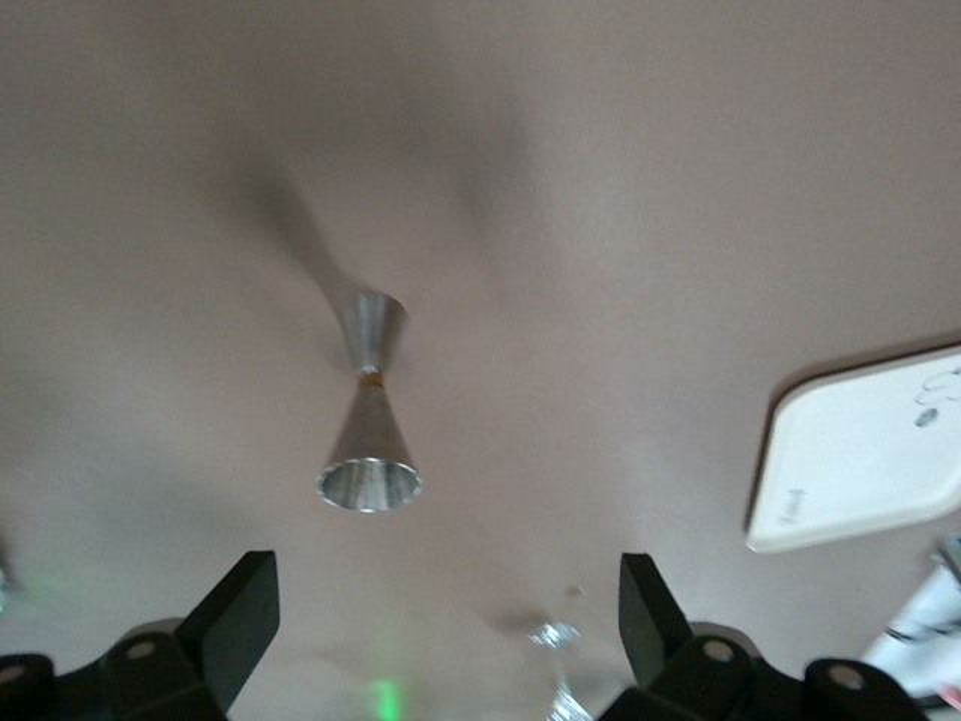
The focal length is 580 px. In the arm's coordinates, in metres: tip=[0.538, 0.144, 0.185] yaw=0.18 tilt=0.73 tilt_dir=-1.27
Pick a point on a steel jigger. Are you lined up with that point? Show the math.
Steel jigger: at (367, 427)
Going straight down, the gripper lands at: (418, 211)
Offset right in the picture ~ -0.034 m
Offset up in the picture ~ -0.059 m
Picture right, in the arm's axes = (cos(yaw), sin(yaw)) = (cos(0.18), sin(0.18)) = (0.984, 0.179)
Picture up, in the arm's axes = (-sin(yaw), cos(yaw)) = (-0.179, 0.984)
Move = offset right * picture right + offset up * picture up = -0.034 * (0.984, 0.179) + (-0.059) * (-0.179, 0.984) = (-0.023, -0.064) m
New position = tip + move = (0.538, 0.144) + (-0.023, -0.064) = (0.515, 0.080) m
Length of the move = sqrt((-0.023)**2 + (-0.064)**2) = 0.068 m
Lined up (within 0.02 m)? 0.068 >= 0.02, so no
